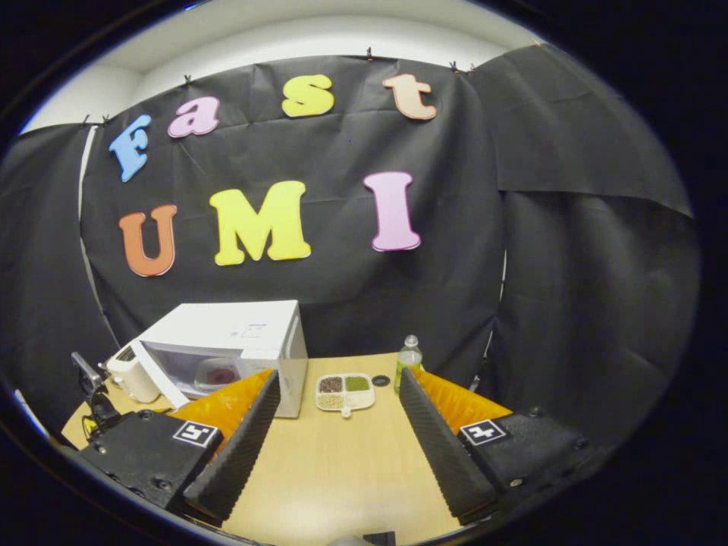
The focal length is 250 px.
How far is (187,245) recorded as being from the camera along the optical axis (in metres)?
0.714

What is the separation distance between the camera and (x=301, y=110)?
0.667 m

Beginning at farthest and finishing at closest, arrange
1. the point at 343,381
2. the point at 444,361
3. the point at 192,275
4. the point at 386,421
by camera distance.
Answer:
the point at 444,361 > the point at 192,275 > the point at 343,381 > the point at 386,421

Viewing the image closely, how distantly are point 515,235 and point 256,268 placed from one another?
0.977 meters

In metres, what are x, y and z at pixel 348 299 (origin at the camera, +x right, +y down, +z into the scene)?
(-0.054, 0.108, 0.847)

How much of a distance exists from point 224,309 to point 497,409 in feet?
2.419

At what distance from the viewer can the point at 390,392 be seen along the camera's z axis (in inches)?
23.49

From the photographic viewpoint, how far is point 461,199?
2.626 feet

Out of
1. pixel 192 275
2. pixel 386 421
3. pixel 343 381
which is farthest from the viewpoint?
pixel 192 275

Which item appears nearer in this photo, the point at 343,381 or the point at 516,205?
the point at 343,381

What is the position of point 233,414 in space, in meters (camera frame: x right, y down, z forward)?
(-0.056, 0.073, 0.080)

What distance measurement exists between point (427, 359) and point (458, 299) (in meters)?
0.313

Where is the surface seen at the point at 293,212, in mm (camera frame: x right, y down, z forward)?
(-238, -237, 780)

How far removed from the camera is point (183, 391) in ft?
1.517

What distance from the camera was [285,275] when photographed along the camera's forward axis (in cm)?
81.5

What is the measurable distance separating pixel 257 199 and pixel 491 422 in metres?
0.880

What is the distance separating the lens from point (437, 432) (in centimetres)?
7.8

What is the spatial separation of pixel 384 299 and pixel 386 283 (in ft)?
0.218

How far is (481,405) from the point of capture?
9.2 cm

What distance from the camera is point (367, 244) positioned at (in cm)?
81.5

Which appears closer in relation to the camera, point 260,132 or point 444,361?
point 260,132

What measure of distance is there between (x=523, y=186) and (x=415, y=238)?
48.3 centimetres
